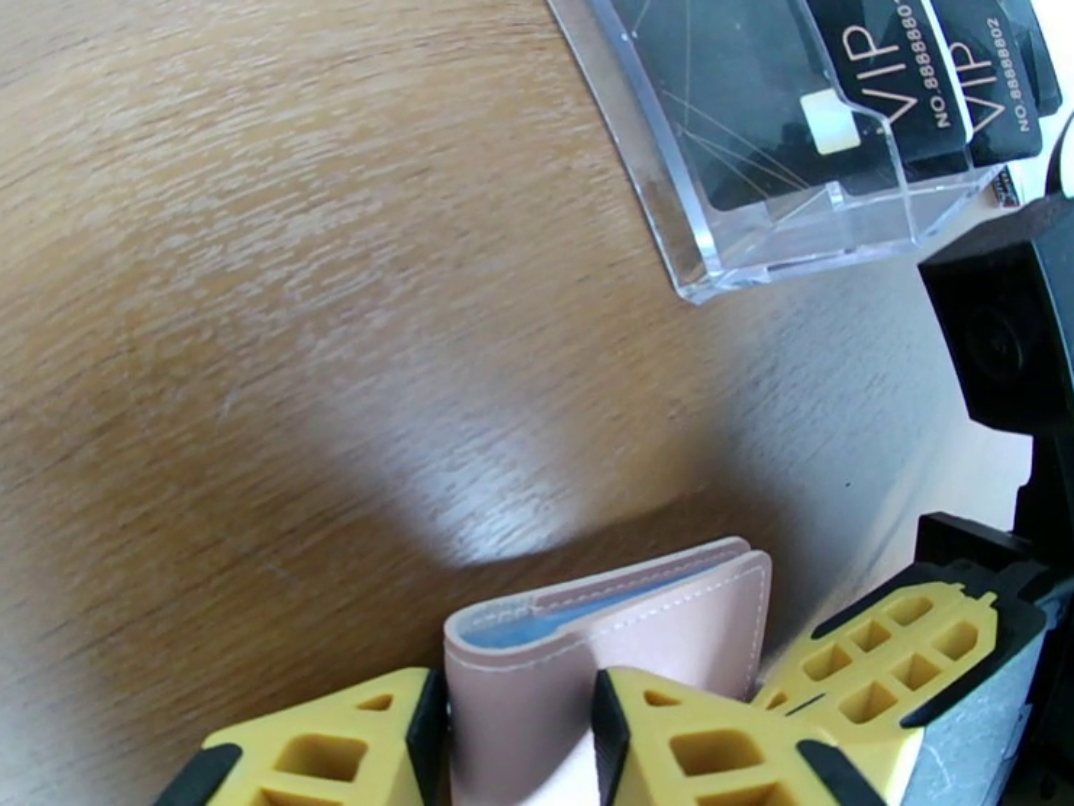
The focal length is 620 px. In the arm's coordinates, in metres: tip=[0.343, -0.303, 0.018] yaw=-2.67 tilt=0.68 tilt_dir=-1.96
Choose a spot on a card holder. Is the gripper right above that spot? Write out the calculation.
Card holder: at (621, 645)
Going straight down, the gripper lands at: (545, 681)
Gap right in the picture ~ 0.011 m
Gap up in the picture ~ 0.006 m
Picture right, in the arm's axes = (cos(yaw), sin(yaw)) = (cos(-2.67), sin(-2.67)) = (-0.891, -0.454)
Picture up, in the arm's axes = (-sin(yaw), cos(yaw)) = (0.454, -0.891)
Move = gap right * picture right + gap up * picture up = 0.011 * (-0.891, -0.454) + 0.006 * (0.454, -0.891) = (-0.007, -0.010) m
New position = tip + move = (0.343, -0.303) + (-0.007, -0.010) = (0.336, -0.313) m
Length of the move = sqrt((-0.007)**2 + (-0.010)**2) = 0.012 m
Lined up (within 0.02 m)? 0.012 < 0.02, so yes
